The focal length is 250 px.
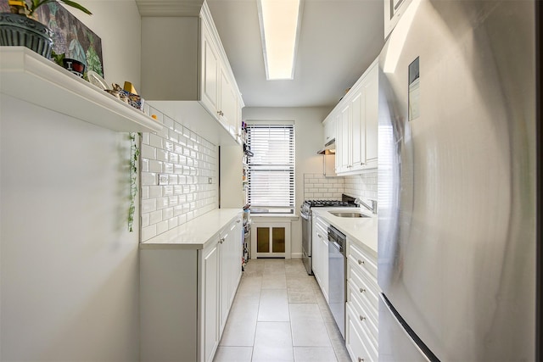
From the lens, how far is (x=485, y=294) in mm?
458

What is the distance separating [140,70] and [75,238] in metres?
1.04

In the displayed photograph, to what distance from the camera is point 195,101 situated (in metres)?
1.51

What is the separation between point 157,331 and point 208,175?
72.6 inches

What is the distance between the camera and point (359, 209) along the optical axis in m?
3.33

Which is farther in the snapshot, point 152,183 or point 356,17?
point 356,17

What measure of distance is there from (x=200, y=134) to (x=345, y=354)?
233cm

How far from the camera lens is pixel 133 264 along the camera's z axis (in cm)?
139

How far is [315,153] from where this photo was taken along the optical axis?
4.35 meters

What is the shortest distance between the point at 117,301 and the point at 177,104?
118 cm

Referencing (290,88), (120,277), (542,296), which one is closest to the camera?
(542,296)

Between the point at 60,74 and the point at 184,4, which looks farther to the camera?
the point at 184,4

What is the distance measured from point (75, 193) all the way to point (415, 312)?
4.14 feet

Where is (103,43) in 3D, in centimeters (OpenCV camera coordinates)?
(-80, -65, 117)

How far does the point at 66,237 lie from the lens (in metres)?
0.94

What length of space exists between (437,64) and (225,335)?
2.33 meters

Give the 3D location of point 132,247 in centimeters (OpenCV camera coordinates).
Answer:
(-78, 38, 138)

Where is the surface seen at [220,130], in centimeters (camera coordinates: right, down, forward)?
(-48, -47, 229)

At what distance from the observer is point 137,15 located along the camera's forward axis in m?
1.47

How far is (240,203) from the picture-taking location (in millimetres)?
3469

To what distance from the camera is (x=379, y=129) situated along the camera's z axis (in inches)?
38.9

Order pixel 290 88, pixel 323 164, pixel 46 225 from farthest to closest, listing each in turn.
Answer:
pixel 323 164 > pixel 290 88 > pixel 46 225

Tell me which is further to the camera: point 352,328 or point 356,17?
point 356,17
